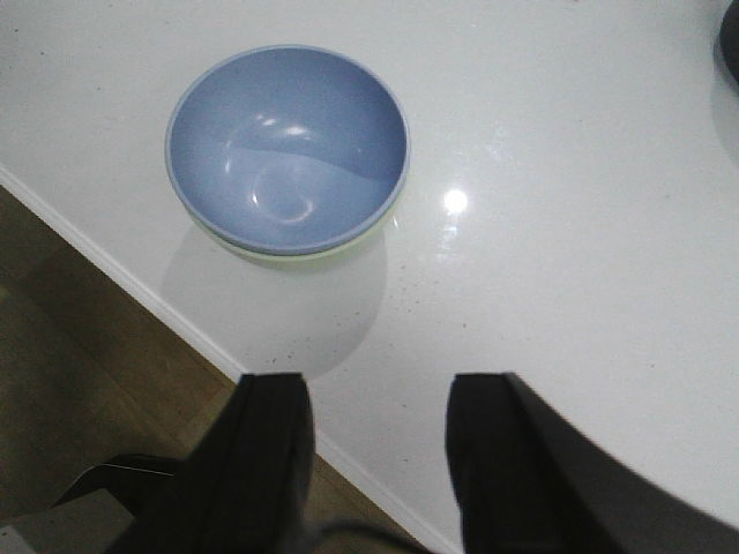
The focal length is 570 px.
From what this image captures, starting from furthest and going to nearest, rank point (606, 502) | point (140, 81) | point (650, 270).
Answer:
point (140, 81) > point (650, 270) > point (606, 502)

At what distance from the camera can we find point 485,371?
1.087 ft

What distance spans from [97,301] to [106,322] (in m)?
0.057

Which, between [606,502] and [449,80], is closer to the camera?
[606,502]

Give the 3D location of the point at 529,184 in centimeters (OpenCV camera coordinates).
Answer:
(11.2, -5.5, 39.2)

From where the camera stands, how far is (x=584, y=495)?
74mm

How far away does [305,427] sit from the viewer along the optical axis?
103 mm

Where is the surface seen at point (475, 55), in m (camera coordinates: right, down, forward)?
(0.085, -0.161, 0.444)

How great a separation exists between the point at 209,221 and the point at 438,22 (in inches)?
10.50

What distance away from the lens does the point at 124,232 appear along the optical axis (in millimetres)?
374

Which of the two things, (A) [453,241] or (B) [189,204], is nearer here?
(B) [189,204]

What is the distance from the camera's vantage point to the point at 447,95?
42.6cm

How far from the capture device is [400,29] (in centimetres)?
45.6

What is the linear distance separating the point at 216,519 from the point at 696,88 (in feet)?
1.553

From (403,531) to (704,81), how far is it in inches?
15.28

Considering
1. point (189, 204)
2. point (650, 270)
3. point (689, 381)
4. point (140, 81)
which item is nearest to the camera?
point (189, 204)

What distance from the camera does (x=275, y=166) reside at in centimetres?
37.2

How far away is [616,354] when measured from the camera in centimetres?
33.9

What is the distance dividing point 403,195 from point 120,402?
1.014 meters

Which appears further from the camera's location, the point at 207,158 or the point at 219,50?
the point at 219,50

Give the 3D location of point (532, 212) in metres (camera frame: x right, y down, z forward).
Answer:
(0.112, -0.034, 0.381)

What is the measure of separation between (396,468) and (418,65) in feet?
0.966

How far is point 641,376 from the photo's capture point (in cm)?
33.3
